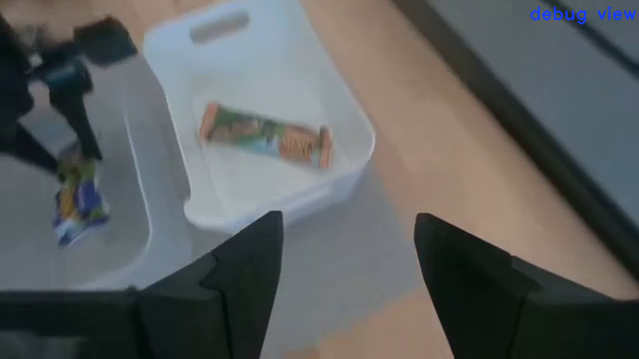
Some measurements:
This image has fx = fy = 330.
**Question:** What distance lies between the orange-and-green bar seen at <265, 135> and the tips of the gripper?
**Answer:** Approx. 207 mm.

